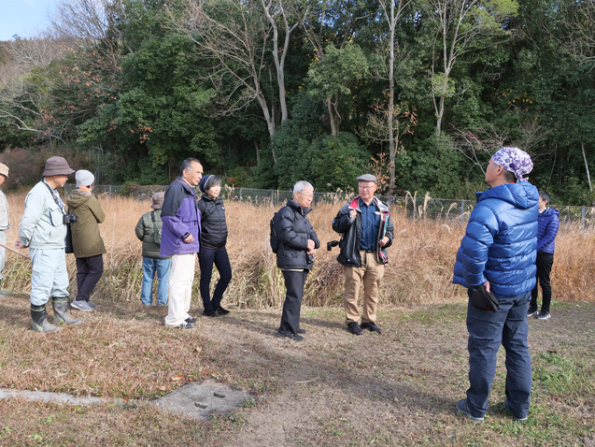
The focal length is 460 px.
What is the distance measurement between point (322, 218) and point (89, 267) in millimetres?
5795

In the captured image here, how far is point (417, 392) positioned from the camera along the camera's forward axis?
12.9 ft

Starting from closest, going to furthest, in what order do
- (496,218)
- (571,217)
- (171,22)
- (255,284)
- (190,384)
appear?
(496,218) → (190,384) → (255,284) → (571,217) → (171,22)

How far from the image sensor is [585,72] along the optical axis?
1815 centimetres

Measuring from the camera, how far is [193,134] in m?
27.7

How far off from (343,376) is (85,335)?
2.70 m

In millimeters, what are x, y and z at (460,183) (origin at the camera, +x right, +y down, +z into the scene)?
(6587, -1607, 18490)

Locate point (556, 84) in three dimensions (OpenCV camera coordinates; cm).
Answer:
(1057, -566, 1864)

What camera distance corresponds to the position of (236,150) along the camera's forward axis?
30379mm

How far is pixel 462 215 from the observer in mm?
10144

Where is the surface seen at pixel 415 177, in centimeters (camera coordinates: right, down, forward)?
(505, -198, 1958)

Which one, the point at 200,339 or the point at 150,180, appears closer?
the point at 200,339

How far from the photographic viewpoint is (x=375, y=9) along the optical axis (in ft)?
72.1

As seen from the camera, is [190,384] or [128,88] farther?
[128,88]

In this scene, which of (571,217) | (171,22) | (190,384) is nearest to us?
(190,384)

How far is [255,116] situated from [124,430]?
87.0 feet

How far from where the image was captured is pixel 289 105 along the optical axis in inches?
1062

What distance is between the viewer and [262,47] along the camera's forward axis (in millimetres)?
26010

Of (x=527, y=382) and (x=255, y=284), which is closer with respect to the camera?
(x=527, y=382)

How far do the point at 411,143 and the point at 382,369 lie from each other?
17453 millimetres

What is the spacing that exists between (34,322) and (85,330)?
0.58 m

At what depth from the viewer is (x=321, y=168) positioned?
801 inches

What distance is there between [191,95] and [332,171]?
34.6ft
